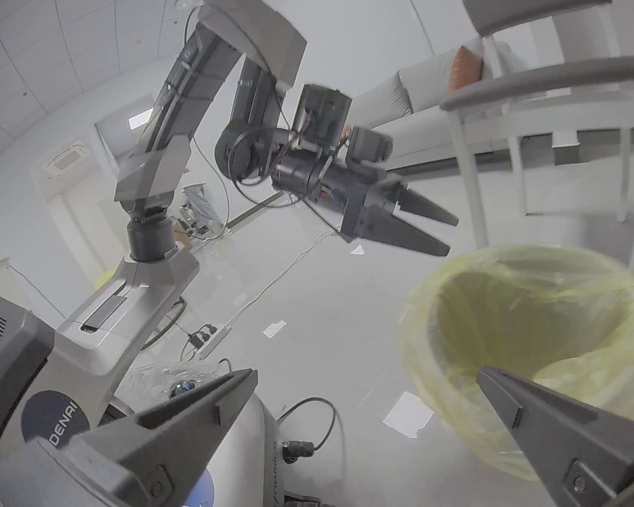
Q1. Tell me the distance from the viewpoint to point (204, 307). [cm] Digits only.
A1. 135.0

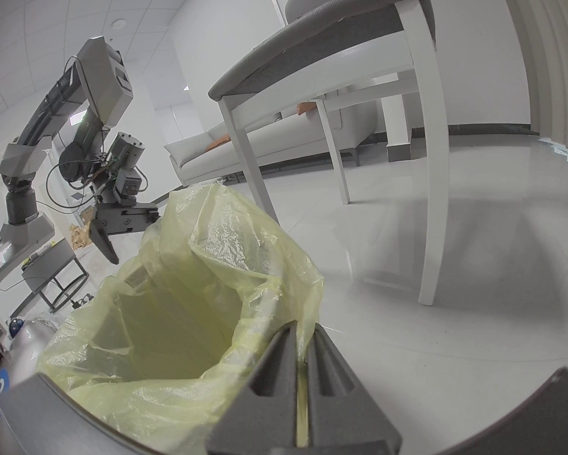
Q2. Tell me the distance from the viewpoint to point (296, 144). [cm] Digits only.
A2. 121.3

